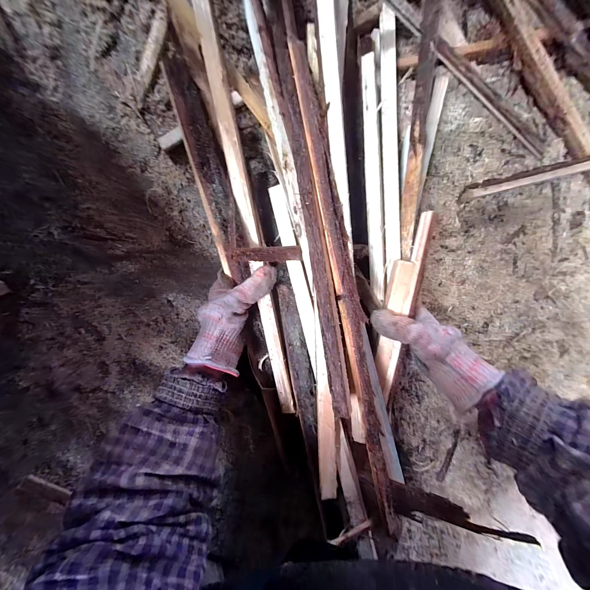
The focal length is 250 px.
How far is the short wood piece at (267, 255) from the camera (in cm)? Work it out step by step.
Endpoints: (233, 255), (302, 253)
True span ≈ 7.6 cm
Apparent span = √((302 − 233)² + (255 − 253)²) = 69 px
Distance = focal length × true span / apparent span = 250 × 7.6 / 69 = 27.5 cm
